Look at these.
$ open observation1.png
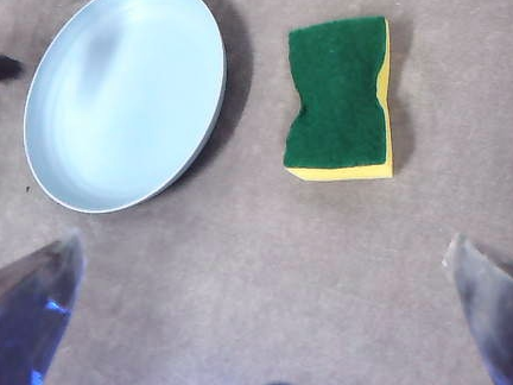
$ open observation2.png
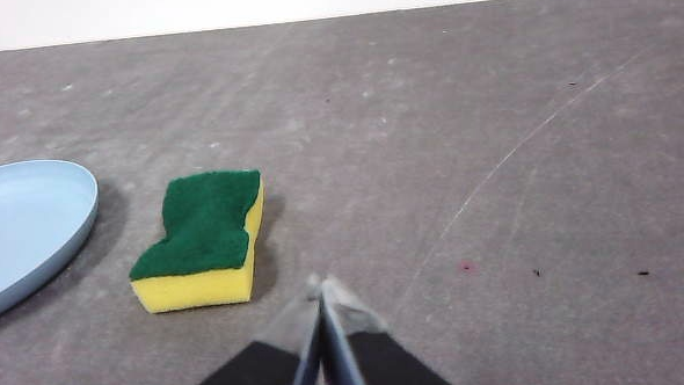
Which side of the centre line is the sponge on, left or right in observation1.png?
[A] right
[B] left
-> A
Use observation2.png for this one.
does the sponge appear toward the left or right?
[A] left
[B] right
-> A
